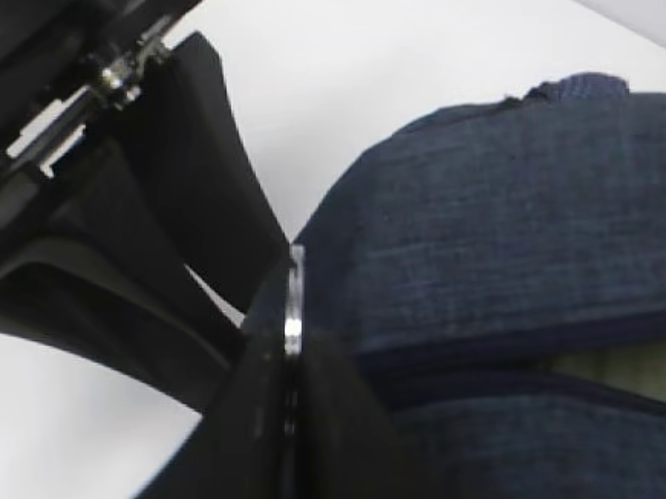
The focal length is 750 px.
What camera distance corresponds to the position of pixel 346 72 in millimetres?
492

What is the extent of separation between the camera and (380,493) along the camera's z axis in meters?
0.077

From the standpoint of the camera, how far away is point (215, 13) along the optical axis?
19.98 inches

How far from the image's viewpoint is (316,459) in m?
0.086

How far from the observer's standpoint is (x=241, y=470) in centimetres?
8.0

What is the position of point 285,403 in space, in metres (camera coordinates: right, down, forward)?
(-0.006, 0.021, 0.102)

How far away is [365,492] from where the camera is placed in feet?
0.252

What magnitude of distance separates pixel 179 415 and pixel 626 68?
15.99 inches

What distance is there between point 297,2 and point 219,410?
482mm

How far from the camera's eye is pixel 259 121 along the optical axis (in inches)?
17.70

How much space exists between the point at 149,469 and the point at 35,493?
0.044 metres

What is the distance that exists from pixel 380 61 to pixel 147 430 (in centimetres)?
29.7

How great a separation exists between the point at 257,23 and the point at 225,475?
1.530 feet

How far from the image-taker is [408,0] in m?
0.555

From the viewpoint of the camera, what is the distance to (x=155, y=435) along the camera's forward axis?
0.319m

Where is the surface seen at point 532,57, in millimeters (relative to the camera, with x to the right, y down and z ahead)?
(140, -136, 536)

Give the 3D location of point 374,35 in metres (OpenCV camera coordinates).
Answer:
(0.029, -0.149, 0.521)
